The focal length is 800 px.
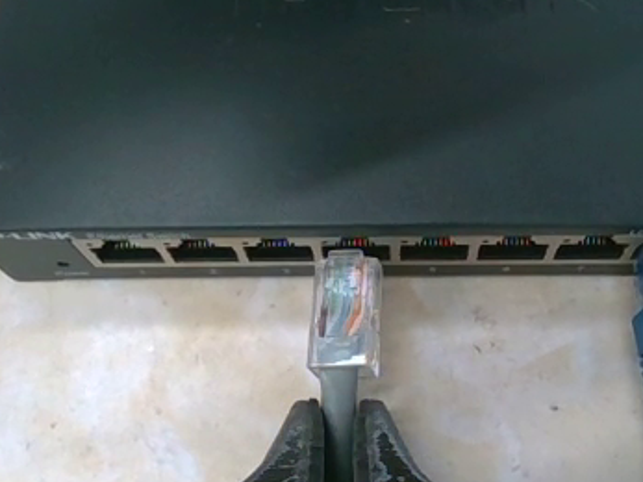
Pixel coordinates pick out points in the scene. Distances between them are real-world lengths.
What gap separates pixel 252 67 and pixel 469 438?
0.080 m

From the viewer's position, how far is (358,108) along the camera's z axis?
0.148 m

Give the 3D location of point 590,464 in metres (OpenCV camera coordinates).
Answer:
(0.050, 0.041, 0.143)

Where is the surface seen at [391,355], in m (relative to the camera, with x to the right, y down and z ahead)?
(0.014, 0.022, 0.155)

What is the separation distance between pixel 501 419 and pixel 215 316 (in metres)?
0.060

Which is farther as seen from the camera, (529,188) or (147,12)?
(147,12)

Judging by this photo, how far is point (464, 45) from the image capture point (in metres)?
0.151

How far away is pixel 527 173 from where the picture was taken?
140mm

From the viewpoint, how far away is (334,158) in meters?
0.145

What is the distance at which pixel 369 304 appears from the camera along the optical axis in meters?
0.140

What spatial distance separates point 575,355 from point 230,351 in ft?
0.222

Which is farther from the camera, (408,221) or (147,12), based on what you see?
(147,12)

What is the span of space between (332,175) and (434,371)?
4.3cm

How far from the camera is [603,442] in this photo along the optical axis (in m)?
0.145

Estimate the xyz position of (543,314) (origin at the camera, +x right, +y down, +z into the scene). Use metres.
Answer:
(0.044, 0.014, 0.156)

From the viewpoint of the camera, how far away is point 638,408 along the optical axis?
5.77 inches

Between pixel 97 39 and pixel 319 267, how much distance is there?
62 millimetres

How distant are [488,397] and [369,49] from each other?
0.069 metres

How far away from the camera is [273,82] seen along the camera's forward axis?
15.2 centimetres

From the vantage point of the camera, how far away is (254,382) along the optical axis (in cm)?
15.6
